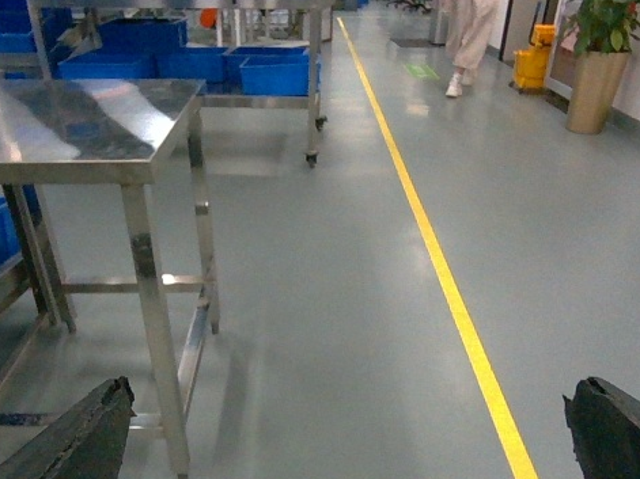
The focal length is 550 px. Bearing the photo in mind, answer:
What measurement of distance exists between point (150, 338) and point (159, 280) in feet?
0.411

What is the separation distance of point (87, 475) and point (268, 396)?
145.1 cm

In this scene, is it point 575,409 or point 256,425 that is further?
point 256,425

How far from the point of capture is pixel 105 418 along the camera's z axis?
0.085 metres

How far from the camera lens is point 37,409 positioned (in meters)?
1.405

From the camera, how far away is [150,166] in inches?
33.07

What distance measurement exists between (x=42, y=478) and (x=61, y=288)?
1.718 meters

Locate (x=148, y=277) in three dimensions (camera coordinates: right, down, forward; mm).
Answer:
(-300, 67, 942)

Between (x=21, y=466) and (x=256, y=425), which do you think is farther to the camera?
(x=256, y=425)

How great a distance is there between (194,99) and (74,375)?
88.5 cm

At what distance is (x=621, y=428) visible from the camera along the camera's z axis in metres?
0.087

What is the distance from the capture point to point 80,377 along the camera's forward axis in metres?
1.523

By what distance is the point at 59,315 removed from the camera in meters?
1.685

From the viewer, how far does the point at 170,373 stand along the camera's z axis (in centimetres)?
106.2

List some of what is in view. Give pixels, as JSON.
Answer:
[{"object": "potted plant", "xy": [608, 27]}, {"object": "person", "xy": [474, 8]}]

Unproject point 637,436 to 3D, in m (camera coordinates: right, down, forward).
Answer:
(0.049, 0.030, 0.084)

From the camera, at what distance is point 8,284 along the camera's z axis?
152.3cm

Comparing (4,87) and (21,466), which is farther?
(4,87)
